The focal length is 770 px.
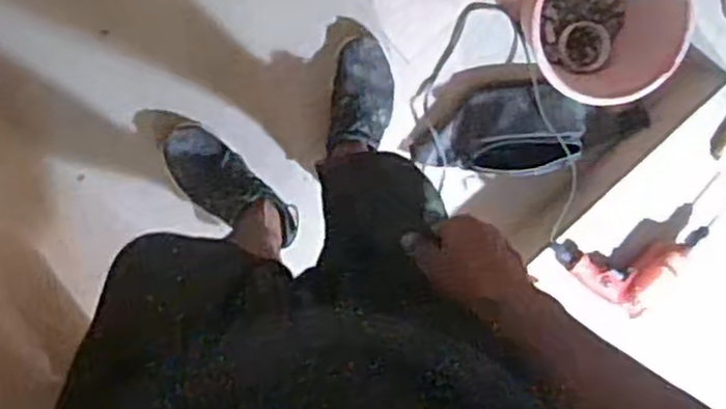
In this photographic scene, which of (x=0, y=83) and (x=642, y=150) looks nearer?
(x=0, y=83)

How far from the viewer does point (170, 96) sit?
1.301 metres

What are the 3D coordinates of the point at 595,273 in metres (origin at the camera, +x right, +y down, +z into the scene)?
(0.416, 0.119, 1.372)

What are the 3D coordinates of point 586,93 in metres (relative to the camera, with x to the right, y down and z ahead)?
(0.406, -0.202, 1.364)

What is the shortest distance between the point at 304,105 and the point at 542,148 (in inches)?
17.12

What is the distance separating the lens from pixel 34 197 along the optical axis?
1285 mm

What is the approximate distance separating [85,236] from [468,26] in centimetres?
75.5

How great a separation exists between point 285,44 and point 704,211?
828 mm

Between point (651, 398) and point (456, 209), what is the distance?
92.8cm

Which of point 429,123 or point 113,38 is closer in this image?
point 113,38

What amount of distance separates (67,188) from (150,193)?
130 millimetres

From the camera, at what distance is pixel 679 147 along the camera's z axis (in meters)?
1.376

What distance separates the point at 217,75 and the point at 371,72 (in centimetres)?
26.2

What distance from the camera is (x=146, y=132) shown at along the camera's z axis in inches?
51.65

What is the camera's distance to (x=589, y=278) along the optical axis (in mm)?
1369

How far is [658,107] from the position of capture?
135.7 centimetres

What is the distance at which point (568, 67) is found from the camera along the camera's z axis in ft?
4.503

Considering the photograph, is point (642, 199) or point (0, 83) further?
point (642, 199)

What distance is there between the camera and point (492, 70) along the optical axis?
4.453ft

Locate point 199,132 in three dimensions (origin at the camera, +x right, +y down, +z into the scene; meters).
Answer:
(-0.275, -0.126, 1.324)

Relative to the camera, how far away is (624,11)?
4.307 feet
